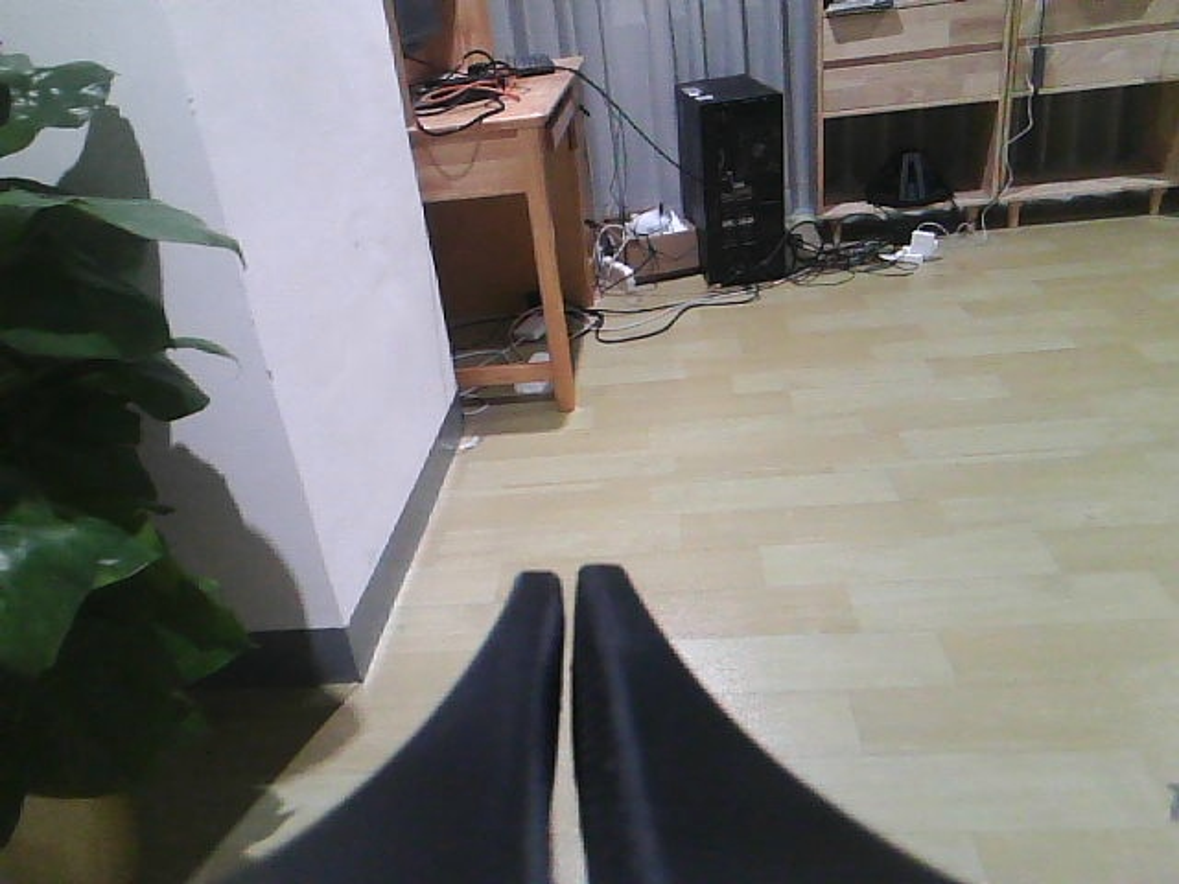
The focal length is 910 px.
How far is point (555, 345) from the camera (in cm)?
223.0
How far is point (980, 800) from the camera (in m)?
1.156
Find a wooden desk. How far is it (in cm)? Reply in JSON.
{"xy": [498, 168], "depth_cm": 207.4}
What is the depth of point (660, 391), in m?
2.354
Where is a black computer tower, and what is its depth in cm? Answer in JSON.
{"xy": [735, 175], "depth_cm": 283.9}
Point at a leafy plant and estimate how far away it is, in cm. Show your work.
Position in the image: (72, 459)
Edges: (124, 199), (124, 787)
Span in the image = 787 - 199 = 588 px
Physical span: about 60.7 cm
Depth = focal length * physical span / span in the image = 910 * 60.7 / 588 = 93.9 cm
